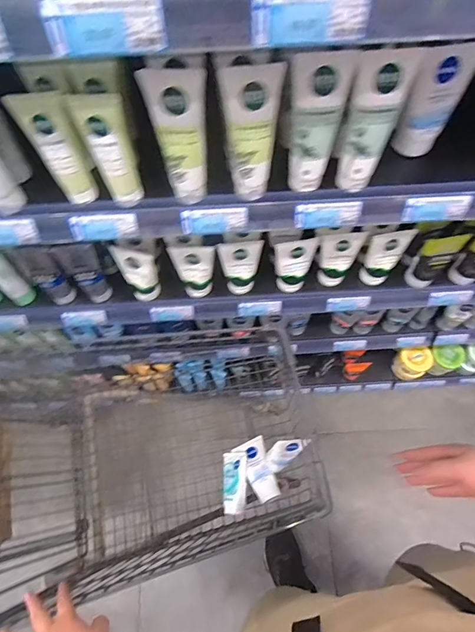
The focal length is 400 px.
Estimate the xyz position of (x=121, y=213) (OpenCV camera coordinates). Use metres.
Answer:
(-0.148, -0.131, 0.513)

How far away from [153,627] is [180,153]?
54.31 inches

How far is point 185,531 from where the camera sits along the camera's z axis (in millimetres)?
914

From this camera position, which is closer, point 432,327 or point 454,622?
point 454,622

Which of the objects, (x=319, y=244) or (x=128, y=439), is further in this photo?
(x=128, y=439)

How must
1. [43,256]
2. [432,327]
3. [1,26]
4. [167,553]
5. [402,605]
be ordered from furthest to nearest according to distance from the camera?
[432,327] → [167,553] → [43,256] → [402,605] → [1,26]

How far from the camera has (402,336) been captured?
3.445ft

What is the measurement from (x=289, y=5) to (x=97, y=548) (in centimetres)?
107.2

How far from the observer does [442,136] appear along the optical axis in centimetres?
52.9

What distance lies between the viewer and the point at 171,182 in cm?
48.6

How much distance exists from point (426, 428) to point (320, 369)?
50.0cm

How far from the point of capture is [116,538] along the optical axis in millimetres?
923

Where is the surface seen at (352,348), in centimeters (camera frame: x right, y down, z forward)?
(29.9, 8.3, 104.4)

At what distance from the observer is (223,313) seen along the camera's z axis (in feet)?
2.696

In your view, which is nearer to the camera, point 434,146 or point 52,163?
point 52,163

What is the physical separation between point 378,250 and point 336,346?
40.2cm

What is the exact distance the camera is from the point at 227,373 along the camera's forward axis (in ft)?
4.096

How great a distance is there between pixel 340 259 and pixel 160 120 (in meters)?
0.422

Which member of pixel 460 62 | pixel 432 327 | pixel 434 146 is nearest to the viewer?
pixel 460 62

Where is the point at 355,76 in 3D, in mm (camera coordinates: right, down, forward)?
(114, -231, 388)

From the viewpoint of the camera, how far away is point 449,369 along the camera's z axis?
4.173 ft

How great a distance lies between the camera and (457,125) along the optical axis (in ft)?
1.709

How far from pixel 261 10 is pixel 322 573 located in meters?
1.410
